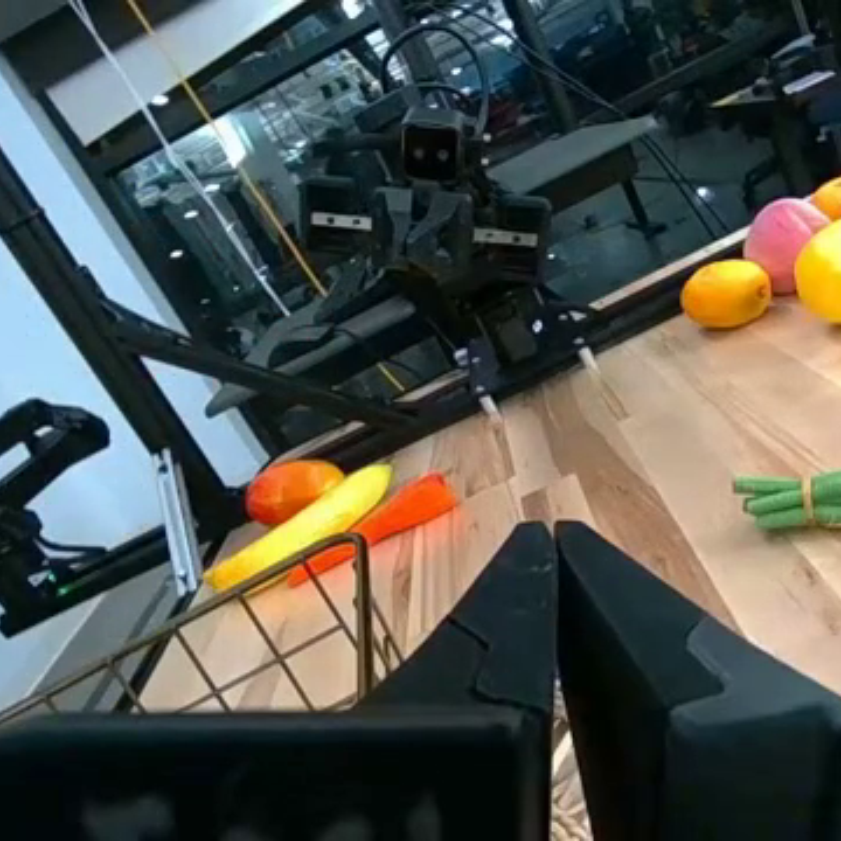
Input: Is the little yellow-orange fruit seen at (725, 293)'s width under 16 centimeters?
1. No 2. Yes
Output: 2. Yes
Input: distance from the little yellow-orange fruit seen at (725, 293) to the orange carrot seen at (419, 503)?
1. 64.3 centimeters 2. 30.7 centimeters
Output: 2. 30.7 centimeters
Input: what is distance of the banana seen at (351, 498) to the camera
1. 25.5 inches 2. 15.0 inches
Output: 1. 25.5 inches
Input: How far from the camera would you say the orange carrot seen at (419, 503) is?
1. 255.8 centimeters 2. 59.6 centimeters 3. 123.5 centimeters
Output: 2. 59.6 centimeters
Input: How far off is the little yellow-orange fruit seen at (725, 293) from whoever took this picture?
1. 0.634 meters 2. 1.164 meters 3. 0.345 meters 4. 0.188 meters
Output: 1. 0.634 meters
